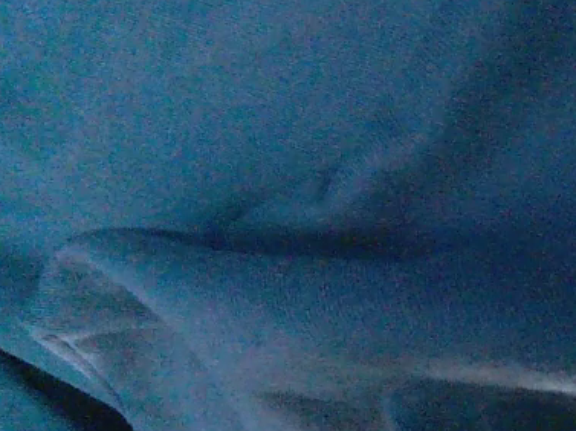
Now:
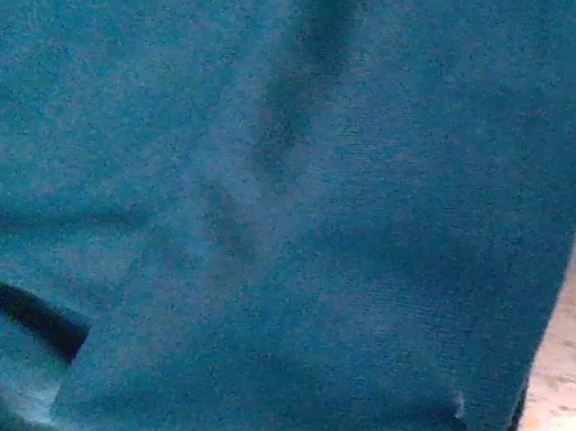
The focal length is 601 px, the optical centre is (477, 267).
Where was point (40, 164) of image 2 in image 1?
[77, 205]
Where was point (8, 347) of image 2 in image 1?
out of view
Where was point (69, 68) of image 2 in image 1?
[108, 60]
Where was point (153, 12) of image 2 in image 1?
out of view
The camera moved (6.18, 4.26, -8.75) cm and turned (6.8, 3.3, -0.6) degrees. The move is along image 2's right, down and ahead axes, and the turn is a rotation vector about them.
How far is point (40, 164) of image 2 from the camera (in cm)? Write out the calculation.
In image 1: (77, 205)
Lens distortion: too large to triangulate
Depth by eye ≈ 24.0 cm
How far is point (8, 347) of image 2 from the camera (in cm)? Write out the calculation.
In image 1: out of view, so can't triangulate
Depth by eye ≈ 25.1 cm
